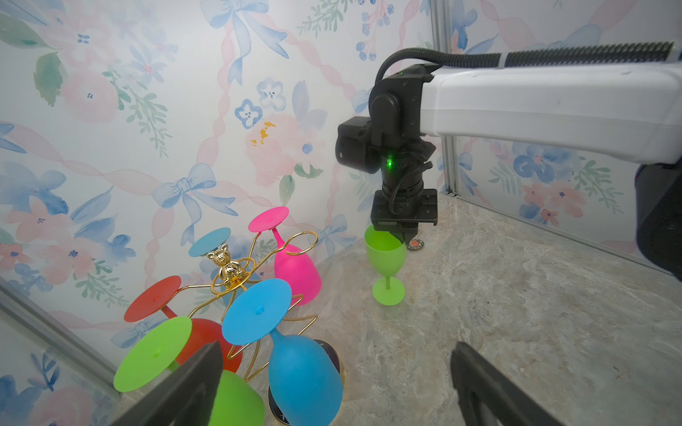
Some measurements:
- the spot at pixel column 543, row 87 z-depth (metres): 0.188
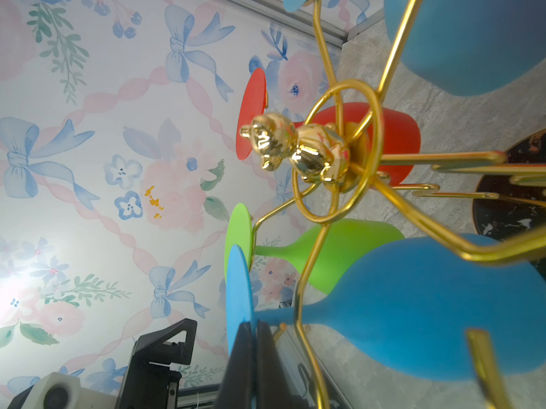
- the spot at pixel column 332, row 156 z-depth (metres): 0.107
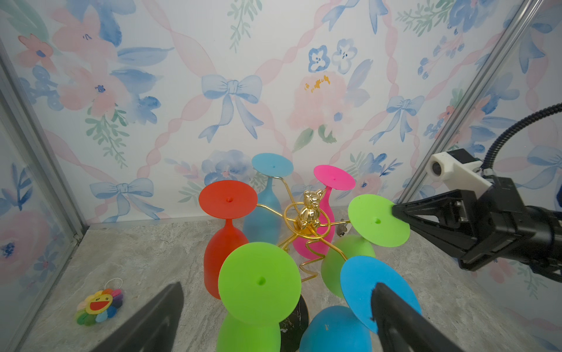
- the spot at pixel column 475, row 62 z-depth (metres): 0.632
